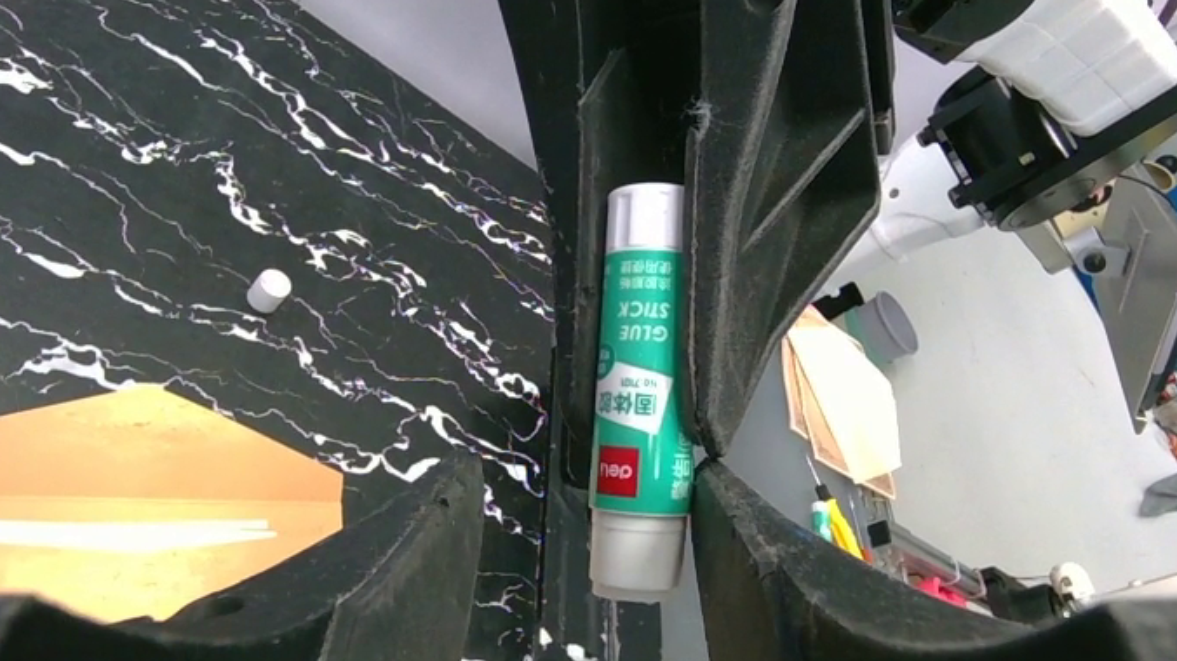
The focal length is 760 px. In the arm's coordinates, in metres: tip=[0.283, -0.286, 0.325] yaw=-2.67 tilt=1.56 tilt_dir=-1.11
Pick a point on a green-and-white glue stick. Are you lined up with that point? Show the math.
Green-and-white glue stick: pixel (641, 444)
Going straight down, the gripper lands at: (581, 461)
Error right in the image ≈ -0.003 m
Error up in the image ≈ -0.006 m (as if seen from straight overhead; perspective puts the point's pixel above the landing spot)
Image right, in the arm's axes = (cos(yaw), sin(yaw)) = (cos(-2.67), sin(-2.67)) = (-0.891, -0.454)
Image up, in the arm's axes = (-sin(yaw), cos(yaw)) = (0.454, -0.891)
Move = error right * image right + error up * image up = -0.003 * (-0.891, -0.454) + (-0.006) * (0.454, -0.891) = (0.000, 0.007) m
Target = tip + move = (0.283, -0.286) + (0.000, 0.007) = (0.283, -0.279) m
Length of the move = sqrt(0.000^2 + 0.007^2) = 0.007 m
Lined up (within 0.02 m)? 0.007 < 0.02, so yes
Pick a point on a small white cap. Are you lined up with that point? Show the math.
Small white cap: pixel (636, 557)
Going straight down, the gripper lands at: (581, 461)
Error right in the image ≈ 0.005 m
Error up in the image ≈ -0.022 m
Image right, in the arm's axes = (cos(yaw), sin(yaw)) = (cos(-2.67), sin(-2.67)) = (-0.891, -0.454)
Image up, in the arm's axes = (-sin(yaw), cos(yaw)) = (0.454, -0.891)
Move = error right * image right + error up * image up = 0.005 * (-0.891, -0.454) + (-0.022) * (0.454, -0.891) = (-0.014, 0.017) m
Target = tip + move = (0.283, -0.286) + (-0.014, 0.017) = (0.269, -0.269) m
Length of the move = sqrt((-0.014)^2 + 0.017^2) = 0.022 m
Lined up (within 0.02 m)? 0.022 >= 0.02, so no
